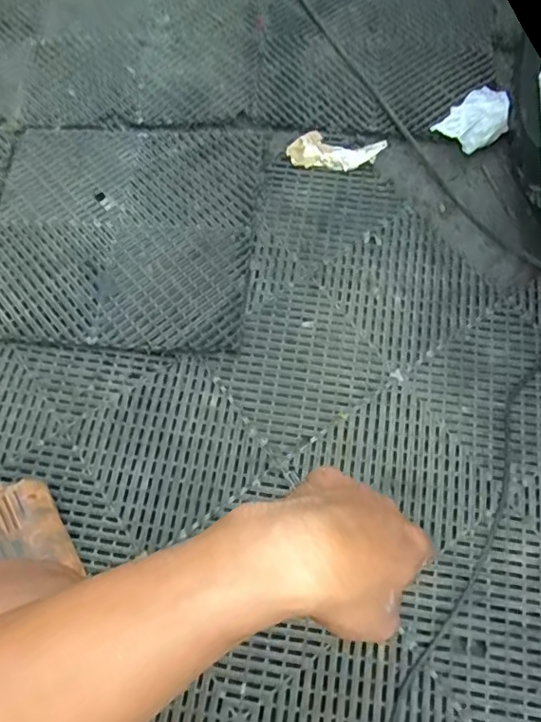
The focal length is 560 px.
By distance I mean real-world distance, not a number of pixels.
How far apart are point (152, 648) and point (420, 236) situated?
0.730 m

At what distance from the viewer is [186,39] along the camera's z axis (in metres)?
0.997

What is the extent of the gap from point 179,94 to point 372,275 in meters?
0.466

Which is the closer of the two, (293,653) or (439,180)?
(293,653)

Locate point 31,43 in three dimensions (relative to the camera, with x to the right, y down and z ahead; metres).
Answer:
(-0.430, -0.571, 1.014)

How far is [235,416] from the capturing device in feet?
2.470

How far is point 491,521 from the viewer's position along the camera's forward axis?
0.684 meters

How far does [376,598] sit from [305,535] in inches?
2.18

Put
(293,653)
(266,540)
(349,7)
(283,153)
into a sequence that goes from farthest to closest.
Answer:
(349,7)
(283,153)
(293,653)
(266,540)

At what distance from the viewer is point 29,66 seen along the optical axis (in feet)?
3.141

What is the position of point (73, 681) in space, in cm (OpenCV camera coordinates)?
(-8.3, 13.4, 23.6)

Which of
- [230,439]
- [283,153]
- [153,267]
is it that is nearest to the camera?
[230,439]

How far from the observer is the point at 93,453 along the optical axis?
28.48 inches

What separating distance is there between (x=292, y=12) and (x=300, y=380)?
685mm

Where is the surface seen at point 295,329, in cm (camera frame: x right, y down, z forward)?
(3.6, -4.5, 79.6)

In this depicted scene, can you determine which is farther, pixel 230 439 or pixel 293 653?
pixel 230 439

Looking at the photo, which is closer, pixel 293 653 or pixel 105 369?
pixel 293 653

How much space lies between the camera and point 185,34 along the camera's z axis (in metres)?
1.001

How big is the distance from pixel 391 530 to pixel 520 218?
697 millimetres

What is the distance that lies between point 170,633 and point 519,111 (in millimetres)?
908

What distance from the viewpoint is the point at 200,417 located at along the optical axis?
74.7 centimetres

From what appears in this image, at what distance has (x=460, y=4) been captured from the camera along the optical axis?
1.014m

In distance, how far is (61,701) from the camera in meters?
0.233
